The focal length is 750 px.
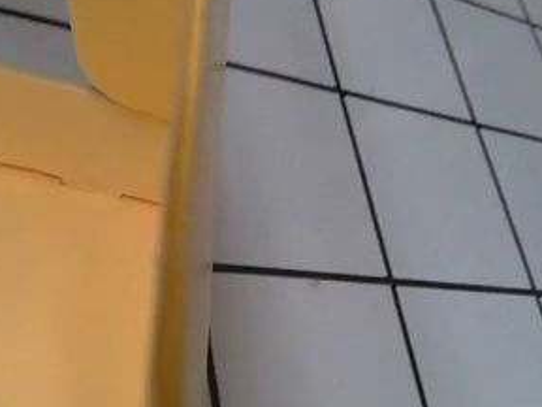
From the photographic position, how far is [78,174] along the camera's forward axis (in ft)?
0.77

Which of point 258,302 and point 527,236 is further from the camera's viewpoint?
point 527,236

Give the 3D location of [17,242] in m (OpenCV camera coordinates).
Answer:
(-0.078, 0.012, 0.222)

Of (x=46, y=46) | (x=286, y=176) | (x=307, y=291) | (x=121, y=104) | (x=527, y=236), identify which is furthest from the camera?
(x=527, y=236)

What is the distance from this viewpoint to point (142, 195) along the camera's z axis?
0.24 metres

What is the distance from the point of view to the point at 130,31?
7.03 inches

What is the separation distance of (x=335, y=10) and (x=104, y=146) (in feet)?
0.71

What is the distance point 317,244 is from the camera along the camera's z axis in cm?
31.6

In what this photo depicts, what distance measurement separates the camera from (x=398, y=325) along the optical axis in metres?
0.32

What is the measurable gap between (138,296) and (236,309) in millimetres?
51

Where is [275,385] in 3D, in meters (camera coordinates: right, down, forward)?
(0.001, 0.066, 0.270)

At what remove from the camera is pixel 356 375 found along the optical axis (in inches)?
11.62

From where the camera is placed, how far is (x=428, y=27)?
0.45 metres

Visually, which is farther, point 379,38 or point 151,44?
point 379,38

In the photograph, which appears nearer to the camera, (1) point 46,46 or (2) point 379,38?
(1) point 46,46

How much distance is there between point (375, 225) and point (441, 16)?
7.20 inches

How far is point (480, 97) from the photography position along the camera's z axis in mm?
451

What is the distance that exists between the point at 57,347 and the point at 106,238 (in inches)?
1.63

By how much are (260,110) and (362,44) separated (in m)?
0.10

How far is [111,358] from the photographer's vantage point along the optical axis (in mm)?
219

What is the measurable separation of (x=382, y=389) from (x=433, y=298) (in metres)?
0.06

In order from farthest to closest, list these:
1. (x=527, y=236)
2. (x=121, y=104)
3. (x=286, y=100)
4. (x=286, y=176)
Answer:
1. (x=527, y=236)
2. (x=286, y=100)
3. (x=286, y=176)
4. (x=121, y=104)

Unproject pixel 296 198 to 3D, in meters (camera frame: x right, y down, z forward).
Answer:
(0.010, -0.002, 0.321)
